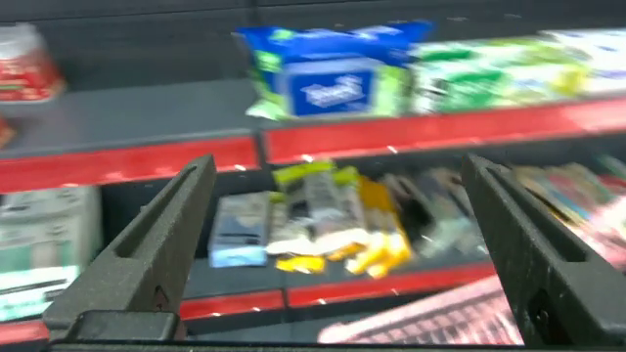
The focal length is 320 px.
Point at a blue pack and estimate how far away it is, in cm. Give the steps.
Location: (329, 73)
Edge pixels: (335, 31), (337, 116)
Span in pixels = √((337 - 335)² + (116 - 31)²) = 85 px
True span ≈ 9.3 cm
Distance from the camera = focal length × true span / span in pixels = 320 × 9.3 / 85 = 35.0 cm
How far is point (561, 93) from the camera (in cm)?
41.5
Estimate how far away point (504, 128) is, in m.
0.416
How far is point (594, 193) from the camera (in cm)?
83.6
